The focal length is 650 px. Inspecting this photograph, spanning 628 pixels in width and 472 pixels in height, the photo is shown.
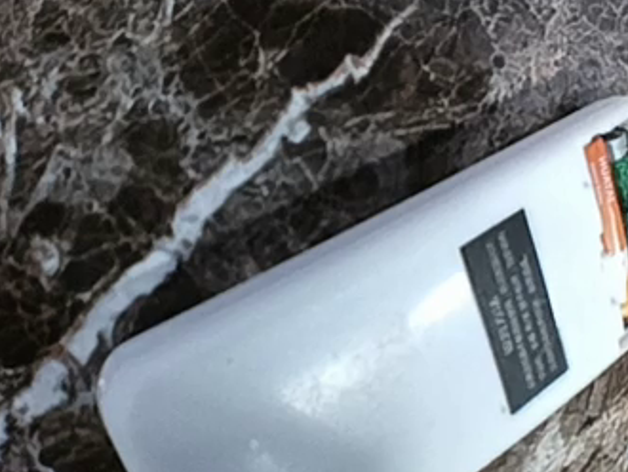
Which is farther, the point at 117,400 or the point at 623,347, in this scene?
the point at 623,347

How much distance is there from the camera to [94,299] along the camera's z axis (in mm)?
103

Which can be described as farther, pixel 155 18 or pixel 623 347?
pixel 623 347

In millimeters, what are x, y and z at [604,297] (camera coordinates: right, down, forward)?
(62, 13, 129)

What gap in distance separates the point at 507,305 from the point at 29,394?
86mm

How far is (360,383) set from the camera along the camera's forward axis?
0.105 m

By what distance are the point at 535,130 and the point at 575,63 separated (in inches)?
0.88

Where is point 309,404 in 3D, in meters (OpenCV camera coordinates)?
(-0.001, 0.027, 0.101)

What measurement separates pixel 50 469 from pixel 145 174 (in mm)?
54

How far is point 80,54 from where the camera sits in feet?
0.326

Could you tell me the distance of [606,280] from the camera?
131 millimetres

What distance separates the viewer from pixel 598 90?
0.150m

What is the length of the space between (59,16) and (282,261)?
5.8 centimetres

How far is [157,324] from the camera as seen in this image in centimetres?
10.8

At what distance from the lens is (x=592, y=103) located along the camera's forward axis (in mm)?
138

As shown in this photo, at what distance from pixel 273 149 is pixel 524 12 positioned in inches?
2.74

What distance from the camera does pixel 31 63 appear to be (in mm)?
96

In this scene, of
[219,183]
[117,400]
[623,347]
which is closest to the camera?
[117,400]

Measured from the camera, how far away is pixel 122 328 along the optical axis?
0.106 meters

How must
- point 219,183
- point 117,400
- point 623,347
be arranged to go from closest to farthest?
point 117,400
point 219,183
point 623,347

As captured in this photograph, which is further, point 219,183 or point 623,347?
point 623,347

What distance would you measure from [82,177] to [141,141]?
12 mm

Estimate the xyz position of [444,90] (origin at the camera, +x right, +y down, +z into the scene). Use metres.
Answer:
(0.027, -0.030, 0.129)
